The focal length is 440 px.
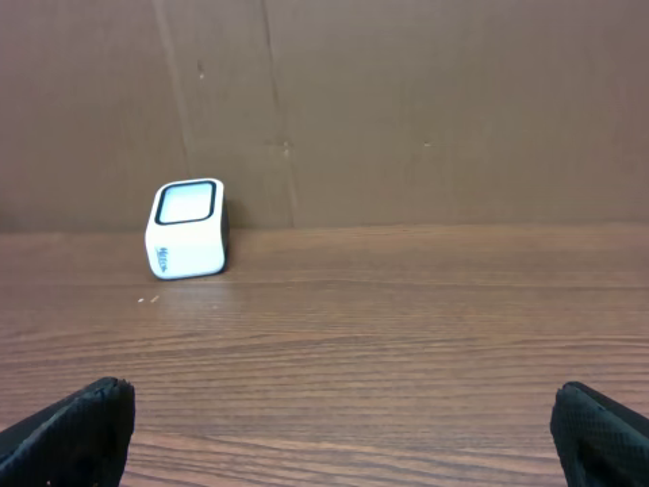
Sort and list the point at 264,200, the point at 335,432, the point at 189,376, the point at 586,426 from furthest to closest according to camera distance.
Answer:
1. the point at 264,200
2. the point at 189,376
3. the point at 335,432
4. the point at 586,426

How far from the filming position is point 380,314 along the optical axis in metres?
0.44

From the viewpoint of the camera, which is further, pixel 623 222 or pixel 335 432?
pixel 623 222

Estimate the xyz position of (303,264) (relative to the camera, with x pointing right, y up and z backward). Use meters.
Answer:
(-0.025, -0.026, -0.548)

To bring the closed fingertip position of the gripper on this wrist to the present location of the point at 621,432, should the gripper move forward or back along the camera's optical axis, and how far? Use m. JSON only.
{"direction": "back", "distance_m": 0.025}

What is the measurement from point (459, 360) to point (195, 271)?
1.065 feet

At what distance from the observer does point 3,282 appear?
587mm

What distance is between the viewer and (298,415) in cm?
33.0

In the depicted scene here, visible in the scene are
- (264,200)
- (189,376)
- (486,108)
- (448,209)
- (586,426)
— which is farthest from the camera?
(264,200)

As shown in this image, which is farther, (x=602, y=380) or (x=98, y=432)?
(x=602, y=380)

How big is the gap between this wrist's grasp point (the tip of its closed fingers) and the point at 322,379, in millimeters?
279

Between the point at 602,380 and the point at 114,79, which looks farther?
the point at 114,79

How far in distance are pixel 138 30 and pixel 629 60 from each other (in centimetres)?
60.3

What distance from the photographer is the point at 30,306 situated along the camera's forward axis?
1.710 feet

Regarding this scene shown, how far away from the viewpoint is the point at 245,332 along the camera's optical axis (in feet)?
1.42

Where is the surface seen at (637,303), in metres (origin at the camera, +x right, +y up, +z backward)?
(0.304, -0.058, -0.408)

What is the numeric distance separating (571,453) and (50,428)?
0.10m

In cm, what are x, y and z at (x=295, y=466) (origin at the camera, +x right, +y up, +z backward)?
(-1.9, -14.8, -29.2)

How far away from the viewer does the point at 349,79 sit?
553 mm

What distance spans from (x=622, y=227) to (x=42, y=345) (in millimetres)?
689

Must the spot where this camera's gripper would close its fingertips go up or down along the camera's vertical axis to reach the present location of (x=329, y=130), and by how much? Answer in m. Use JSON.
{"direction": "up", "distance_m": 0.185}

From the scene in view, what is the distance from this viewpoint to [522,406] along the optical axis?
0.31 metres

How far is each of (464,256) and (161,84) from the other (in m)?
0.46

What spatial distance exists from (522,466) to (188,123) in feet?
1.84

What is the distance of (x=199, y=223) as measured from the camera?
1.733ft

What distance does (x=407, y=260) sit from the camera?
533 mm

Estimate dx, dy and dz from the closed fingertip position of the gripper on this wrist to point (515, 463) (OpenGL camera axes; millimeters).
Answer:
(118, -106, -179)
